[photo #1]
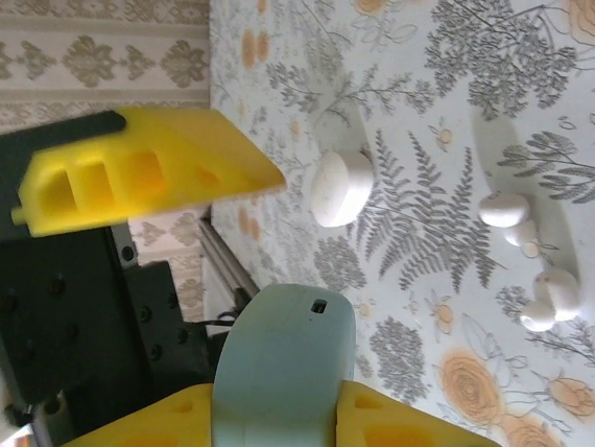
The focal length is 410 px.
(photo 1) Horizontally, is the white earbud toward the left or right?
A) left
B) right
B
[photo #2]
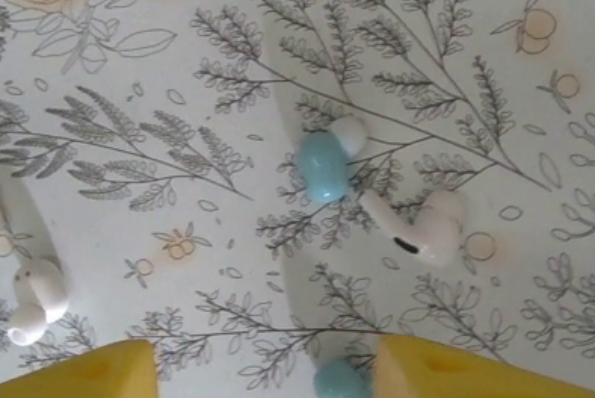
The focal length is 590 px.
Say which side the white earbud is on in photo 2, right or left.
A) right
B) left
B
